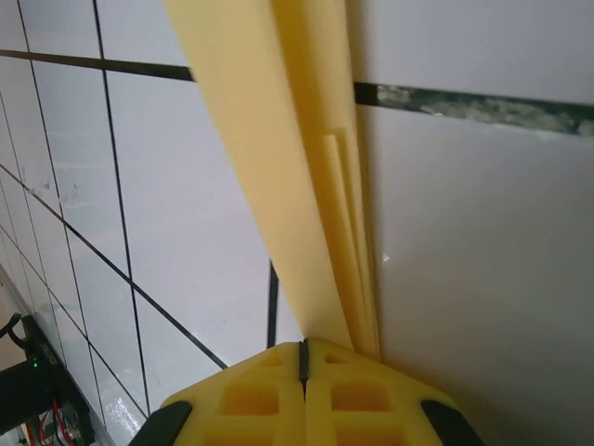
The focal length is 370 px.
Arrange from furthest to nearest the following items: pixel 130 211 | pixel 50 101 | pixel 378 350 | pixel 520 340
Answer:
pixel 50 101
pixel 130 211
pixel 378 350
pixel 520 340

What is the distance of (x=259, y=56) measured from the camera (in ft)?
0.24

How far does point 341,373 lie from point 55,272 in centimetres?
31.5

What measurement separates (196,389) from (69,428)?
45.2cm

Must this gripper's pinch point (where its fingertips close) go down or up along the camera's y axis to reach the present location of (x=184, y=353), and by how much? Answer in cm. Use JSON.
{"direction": "down", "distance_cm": 2.1}

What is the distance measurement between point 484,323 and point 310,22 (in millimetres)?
63

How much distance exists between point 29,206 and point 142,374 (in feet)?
0.66

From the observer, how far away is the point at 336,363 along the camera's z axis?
0.255 ft

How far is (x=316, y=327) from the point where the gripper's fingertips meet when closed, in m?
0.01

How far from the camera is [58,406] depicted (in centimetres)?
40.6

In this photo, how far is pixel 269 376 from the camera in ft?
0.23

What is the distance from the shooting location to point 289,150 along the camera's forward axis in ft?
0.25

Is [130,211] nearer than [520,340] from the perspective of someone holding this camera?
No

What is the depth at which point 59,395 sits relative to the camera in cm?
40.1

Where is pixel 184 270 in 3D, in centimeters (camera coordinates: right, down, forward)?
(-4.3, 1.7, 14.0)

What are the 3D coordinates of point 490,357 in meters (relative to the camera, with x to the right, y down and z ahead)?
(0.035, 0.023, 0.065)

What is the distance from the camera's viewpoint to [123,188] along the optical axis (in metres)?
0.16

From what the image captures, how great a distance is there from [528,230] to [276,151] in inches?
1.97

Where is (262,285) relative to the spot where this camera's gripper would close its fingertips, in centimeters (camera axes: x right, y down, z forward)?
(-1.2, -1.7, 1.4)

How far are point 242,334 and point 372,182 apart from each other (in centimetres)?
7.4

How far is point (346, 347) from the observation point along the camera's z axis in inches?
3.31

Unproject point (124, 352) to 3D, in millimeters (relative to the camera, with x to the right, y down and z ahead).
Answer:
(-105, 77, 222)

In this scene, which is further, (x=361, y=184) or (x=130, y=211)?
(x=130, y=211)

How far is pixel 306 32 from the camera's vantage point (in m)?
0.07

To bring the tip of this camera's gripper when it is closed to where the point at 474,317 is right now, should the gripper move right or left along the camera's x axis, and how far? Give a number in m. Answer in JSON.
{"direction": "right", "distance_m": 0.030}

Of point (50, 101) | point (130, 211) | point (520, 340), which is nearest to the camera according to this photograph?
point (520, 340)
